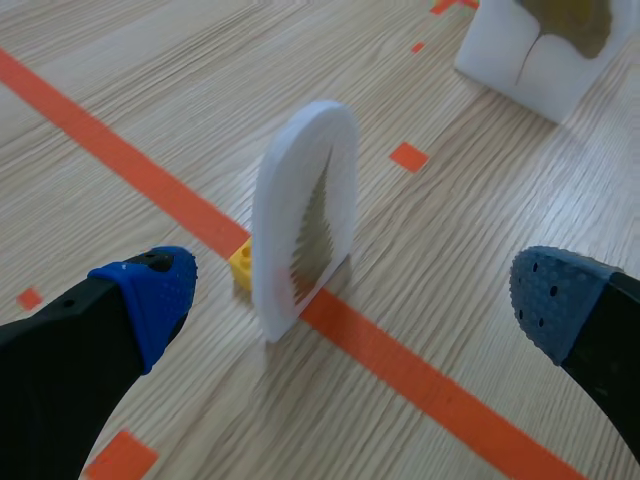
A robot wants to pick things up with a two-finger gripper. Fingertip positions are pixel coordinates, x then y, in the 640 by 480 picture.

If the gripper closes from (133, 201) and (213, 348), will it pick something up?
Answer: No

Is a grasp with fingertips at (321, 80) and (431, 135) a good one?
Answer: No

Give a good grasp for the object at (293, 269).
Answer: [[236, 158], [371, 229]]

